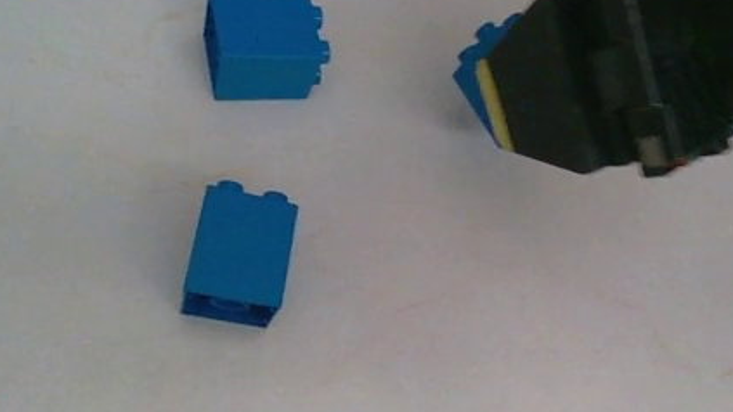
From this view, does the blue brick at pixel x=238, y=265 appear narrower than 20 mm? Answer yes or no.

No.

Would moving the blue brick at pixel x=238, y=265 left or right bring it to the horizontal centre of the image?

right

